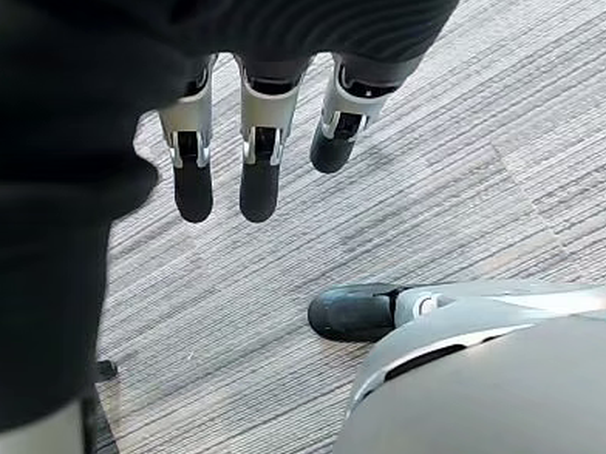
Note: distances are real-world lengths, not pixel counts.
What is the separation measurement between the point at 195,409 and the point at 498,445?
1.842 ft

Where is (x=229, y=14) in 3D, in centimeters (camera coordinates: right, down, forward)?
(-1.1, -3.1, 6.8)

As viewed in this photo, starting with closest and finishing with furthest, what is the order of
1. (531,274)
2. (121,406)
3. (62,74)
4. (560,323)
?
(62,74) < (560,323) < (531,274) < (121,406)

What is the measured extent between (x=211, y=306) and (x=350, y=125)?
0.475 meters

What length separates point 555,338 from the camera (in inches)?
4.46

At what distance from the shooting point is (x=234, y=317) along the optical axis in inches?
22.96

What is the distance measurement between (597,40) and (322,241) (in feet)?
1.178

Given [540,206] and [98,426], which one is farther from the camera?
[98,426]

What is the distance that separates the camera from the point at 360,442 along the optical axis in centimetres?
13.8

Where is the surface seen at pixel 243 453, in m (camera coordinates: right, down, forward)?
(-0.073, 0.276, 0.563)

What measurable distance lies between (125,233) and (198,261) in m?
0.119

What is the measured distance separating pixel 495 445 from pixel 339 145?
111 millimetres

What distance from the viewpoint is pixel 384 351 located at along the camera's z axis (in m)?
0.200

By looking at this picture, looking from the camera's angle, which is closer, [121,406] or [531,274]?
[531,274]

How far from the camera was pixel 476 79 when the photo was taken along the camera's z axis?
1.842 ft

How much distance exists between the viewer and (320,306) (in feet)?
1.805

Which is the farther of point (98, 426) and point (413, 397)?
point (98, 426)

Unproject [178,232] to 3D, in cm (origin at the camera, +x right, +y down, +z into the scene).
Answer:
(-16.8, 0.7, 61.1)

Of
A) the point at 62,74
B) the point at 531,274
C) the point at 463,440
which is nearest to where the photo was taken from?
the point at 62,74

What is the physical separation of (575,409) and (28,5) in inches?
3.44

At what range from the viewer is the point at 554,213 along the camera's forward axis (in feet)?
1.744

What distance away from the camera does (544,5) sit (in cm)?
55.9

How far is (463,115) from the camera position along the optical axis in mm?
559
